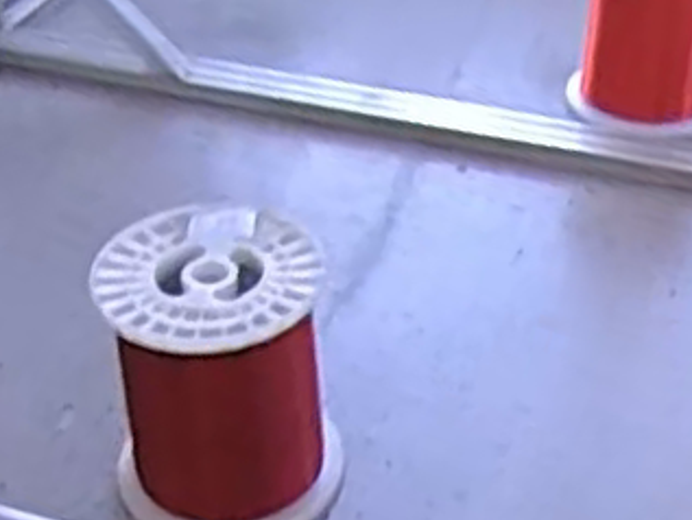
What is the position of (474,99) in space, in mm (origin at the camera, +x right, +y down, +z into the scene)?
(178, -220, 1868)

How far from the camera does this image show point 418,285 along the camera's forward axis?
149.0 centimetres

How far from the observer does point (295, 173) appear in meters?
1.709

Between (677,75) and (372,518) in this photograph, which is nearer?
(372,518)

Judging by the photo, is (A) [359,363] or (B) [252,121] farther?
(B) [252,121]

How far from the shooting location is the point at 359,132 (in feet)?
5.872

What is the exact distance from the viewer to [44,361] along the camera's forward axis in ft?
4.579

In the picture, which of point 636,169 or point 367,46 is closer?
point 636,169

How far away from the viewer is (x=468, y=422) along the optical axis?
1.315 metres

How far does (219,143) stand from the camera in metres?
1.762

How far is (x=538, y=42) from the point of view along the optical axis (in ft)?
6.363

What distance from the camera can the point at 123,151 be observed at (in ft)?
5.727

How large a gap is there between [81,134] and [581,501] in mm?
874

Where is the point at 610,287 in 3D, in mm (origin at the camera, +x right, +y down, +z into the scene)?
(297, 31, 1504)

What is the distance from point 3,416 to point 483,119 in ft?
2.586

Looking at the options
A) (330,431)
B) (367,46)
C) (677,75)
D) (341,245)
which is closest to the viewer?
(330,431)

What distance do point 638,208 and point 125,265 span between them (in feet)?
2.433

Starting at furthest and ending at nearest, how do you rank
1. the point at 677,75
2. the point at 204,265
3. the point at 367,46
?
the point at 367,46
the point at 677,75
the point at 204,265

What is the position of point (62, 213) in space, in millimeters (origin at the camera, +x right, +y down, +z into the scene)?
(-344, -56, 1655)

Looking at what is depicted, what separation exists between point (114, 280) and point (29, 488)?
0.275m

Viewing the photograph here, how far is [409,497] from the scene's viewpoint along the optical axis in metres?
1.235

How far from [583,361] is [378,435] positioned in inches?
9.66

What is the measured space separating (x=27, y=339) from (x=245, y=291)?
0.406 meters
